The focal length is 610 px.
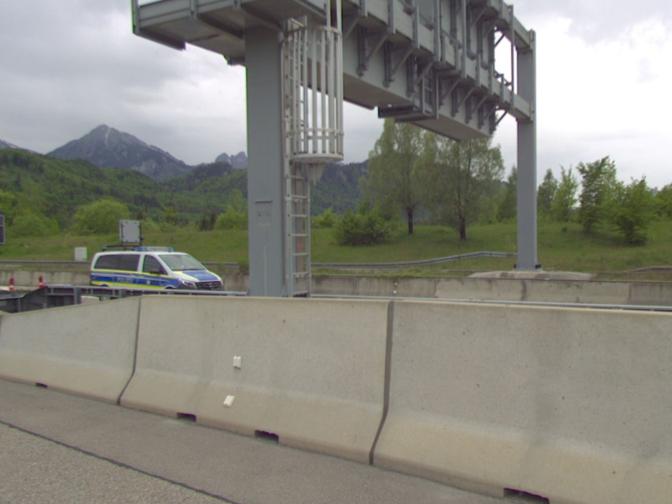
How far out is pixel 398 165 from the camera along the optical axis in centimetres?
5539

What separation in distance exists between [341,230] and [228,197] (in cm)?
2983

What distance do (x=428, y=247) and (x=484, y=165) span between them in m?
8.28

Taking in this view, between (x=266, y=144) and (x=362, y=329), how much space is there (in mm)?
5112

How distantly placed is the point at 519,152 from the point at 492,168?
2762cm

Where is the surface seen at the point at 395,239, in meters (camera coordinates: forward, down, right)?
(57.89, -1.14, 5.70)

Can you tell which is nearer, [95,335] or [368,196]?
[95,335]

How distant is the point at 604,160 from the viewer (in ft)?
162

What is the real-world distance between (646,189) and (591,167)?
5708 millimetres

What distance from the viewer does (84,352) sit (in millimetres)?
7664

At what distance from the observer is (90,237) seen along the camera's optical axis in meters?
77.8

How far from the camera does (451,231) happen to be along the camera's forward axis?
194ft

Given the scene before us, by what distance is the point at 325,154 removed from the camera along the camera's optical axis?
8.63 metres

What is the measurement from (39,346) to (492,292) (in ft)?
54.2

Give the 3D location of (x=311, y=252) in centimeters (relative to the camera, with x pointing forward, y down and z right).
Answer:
(940, 0, -35)

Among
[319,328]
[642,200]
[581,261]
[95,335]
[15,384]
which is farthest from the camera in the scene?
[642,200]

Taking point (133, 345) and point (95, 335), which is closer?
point (133, 345)

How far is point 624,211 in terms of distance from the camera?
1797 inches

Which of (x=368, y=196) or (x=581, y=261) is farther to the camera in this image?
(x=368, y=196)

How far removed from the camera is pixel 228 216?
7835 centimetres

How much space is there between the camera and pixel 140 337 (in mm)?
6843

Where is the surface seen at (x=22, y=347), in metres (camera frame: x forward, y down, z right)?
(8.62, 1.23, -4.13)

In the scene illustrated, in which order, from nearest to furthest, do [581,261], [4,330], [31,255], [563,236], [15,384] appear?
[15,384] < [4,330] < [581,261] < [563,236] < [31,255]
